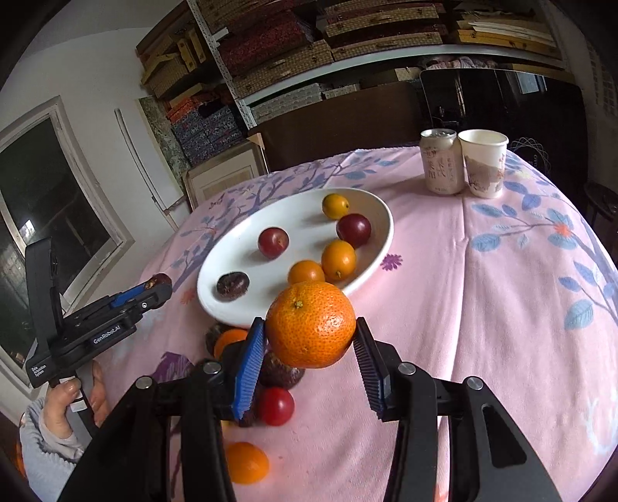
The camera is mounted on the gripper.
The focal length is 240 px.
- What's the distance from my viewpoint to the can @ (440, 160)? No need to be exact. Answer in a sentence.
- From the lens, the can @ (440, 160) is about 27 centimeters away.
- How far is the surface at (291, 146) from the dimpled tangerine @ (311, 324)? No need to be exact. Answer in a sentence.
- In the real scene, the surface at (291, 146) and the dimpled tangerine @ (311, 324) are separated by 122 centimeters, point to point.
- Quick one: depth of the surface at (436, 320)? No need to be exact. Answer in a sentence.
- The surface at (436, 320) sits 17 centimeters from the camera.
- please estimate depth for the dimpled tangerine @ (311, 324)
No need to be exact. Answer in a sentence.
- Looking through the camera, the dimpled tangerine @ (311, 324) is about 10 centimeters away.
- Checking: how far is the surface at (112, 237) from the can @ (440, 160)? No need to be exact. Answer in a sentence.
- The surface at (112, 237) and the can @ (440, 160) are 158 centimeters apart.
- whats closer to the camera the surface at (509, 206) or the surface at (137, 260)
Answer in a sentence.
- Of the two, the surface at (509, 206) and the surface at (137, 260), the one nearest the camera is the surface at (509, 206).
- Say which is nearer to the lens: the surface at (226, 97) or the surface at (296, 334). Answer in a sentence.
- Between the surface at (226, 97) and the surface at (296, 334), the one more in the foreground is the surface at (296, 334).
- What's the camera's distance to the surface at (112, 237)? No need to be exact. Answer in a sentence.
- The scene depth at the surface at (112, 237) is 106 centimeters.
